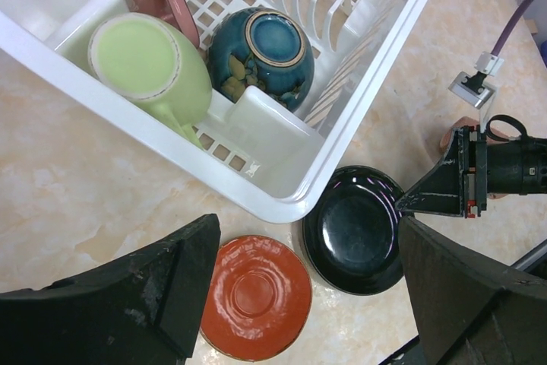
If the gripper moves left in the camera's view, relative to the pale-green cup is it heading toward it or away from it?
a) away from it
b) toward it
b
If you swept your gaze across the photo from one side edge to the other, which edge, right or left, should you start from to reach the pale-green cup as early as possible?
a) right
b) left
b
If the dish rack @ 131,113 were pushed a little toward the left edge of the frame, would it get farther from the centre?
a) yes
b) no
a
